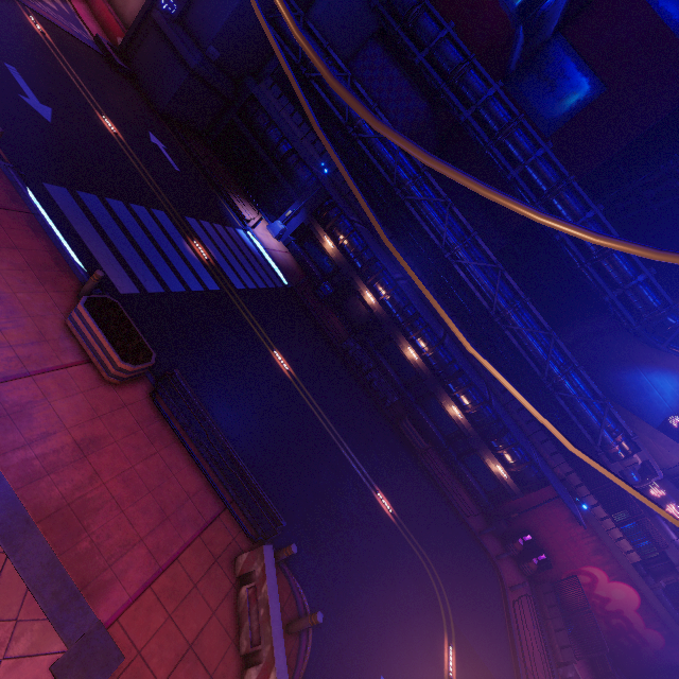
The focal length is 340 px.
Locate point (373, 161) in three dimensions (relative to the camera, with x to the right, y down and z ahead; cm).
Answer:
(219, -1126, 2152)

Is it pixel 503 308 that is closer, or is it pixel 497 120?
pixel 503 308

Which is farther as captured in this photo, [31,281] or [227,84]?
[227,84]

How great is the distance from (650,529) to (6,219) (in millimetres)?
34704

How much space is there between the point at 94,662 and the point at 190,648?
1716 mm

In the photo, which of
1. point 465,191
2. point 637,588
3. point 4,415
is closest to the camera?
point 4,415

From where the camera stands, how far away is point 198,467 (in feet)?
29.7

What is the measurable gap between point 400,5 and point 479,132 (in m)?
10.2

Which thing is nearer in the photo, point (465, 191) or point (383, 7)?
point (383, 7)

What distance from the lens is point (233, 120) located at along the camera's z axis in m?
25.6

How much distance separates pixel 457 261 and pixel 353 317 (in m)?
8.48

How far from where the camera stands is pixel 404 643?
11.3m

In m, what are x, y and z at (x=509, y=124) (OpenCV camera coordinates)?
(10.97, -13.84, 21.88)

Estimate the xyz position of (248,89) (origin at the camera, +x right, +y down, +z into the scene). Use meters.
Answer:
(-6.55, -18.04, 24.52)

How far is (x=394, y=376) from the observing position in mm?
25031

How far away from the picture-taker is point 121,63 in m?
21.5

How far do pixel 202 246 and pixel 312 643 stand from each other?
1579 cm

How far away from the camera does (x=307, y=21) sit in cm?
2136

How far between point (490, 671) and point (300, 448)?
12.3 meters

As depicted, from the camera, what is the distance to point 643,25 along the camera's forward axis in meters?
26.4

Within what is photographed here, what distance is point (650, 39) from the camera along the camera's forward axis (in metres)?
26.4

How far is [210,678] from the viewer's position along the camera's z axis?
655cm

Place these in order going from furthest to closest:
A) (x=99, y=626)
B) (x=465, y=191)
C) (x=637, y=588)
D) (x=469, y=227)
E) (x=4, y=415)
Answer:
(x=465, y=191), (x=637, y=588), (x=469, y=227), (x=4, y=415), (x=99, y=626)
